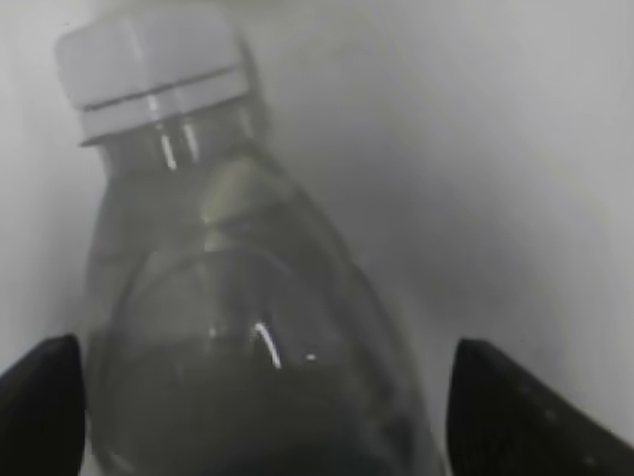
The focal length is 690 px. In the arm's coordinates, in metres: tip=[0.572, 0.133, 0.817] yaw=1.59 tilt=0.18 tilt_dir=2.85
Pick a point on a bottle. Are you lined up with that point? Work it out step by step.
Bottle: at (260, 437)
Where the gripper would land: (261, 377)
Gap right in the picture ≈ 0.000 m
Gap up in the picture ≈ -0.011 m
Picture right, in the arm's axes = (cos(yaw), sin(yaw)) = (cos(1.59), sin(1.59)) = (-0.019, 1.000)
Picture up, in the arm's axes = (-sin(yaw), cos(yaw)) = (-1.000, -0.019)
Move = gap right × picture right + gap up × picture up = 0.000 × (-0.019, 1.000) + (-0.011) × (-1.000, -0.019) = (0.011, 0.000) m
Goal = tip + move = (0.572, 0.133) + (0.011, 0.000) = (0.583, 0.133) m
Distance to move = √(0.011² + 0.000²) = 0.011 m
Lined up (within 0.02 m)? 0.011 < 0.02, so yes
